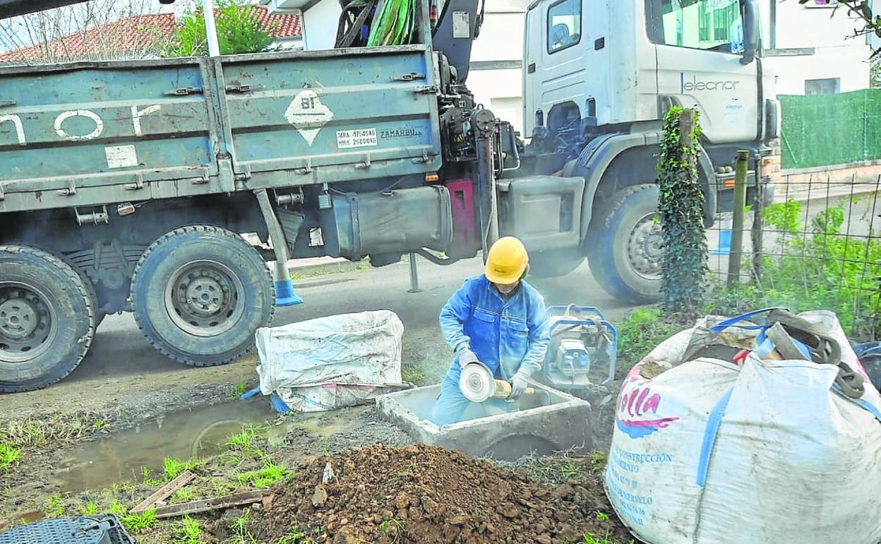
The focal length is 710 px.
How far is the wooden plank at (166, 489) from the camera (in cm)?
365.2
